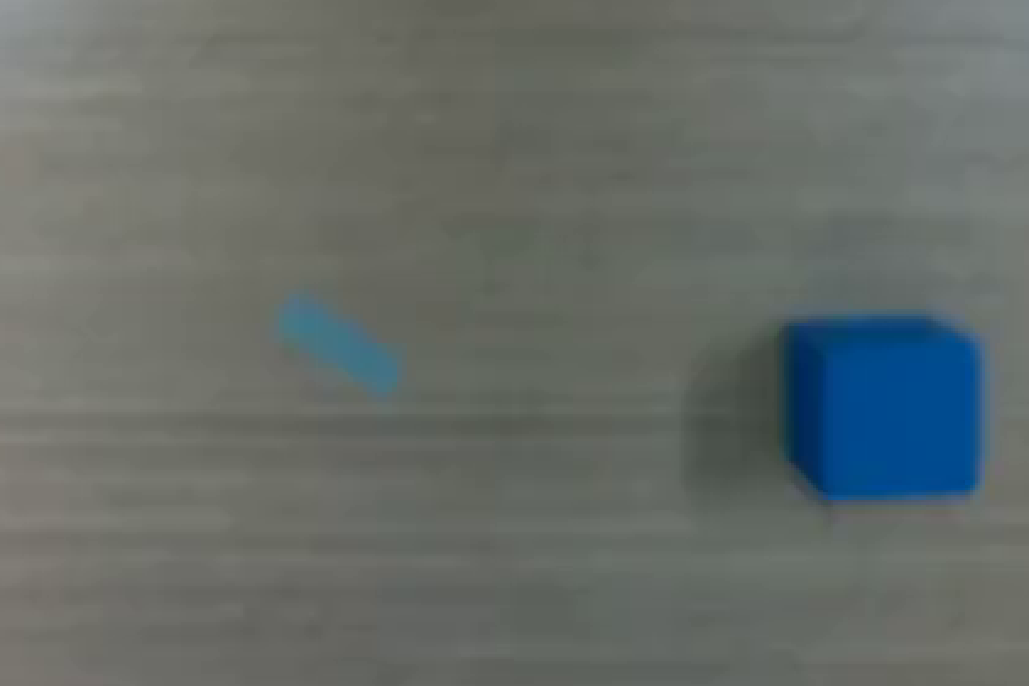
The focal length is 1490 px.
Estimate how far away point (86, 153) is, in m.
0.250
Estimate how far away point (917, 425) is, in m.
0.241
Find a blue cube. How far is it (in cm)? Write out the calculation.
Pixel: (878, 388)
Edge pixels: (787, 407), (981, 407)
Size in pixels = 981 − 787 = 194 px
True size ≈ 3.2 cm
Depth = focal length × true size ÷ size in pixels = 1490 × 3.2 ÷ 194 = 24.6 cm
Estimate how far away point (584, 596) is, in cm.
26.9
